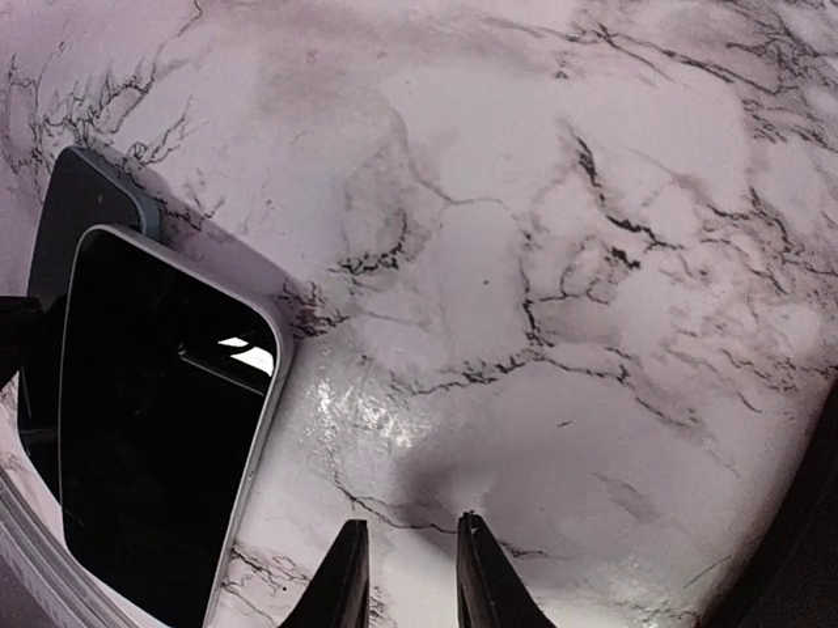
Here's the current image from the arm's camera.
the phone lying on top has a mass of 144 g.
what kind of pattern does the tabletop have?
dark marble-style veins
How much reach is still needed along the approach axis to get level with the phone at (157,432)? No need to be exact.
It's 1 inch.
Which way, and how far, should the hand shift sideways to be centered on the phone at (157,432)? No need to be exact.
Estimate: 3 inches left.
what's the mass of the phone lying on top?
the phone on top has a mass of 144 g.
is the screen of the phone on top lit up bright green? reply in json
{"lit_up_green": false, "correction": "the screen is black, with just a bit of light reflecting off it"}
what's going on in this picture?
two phone-like devices lie overlapping on the left of a marble-look surface, with dark gripper tips poking in from the bottom.
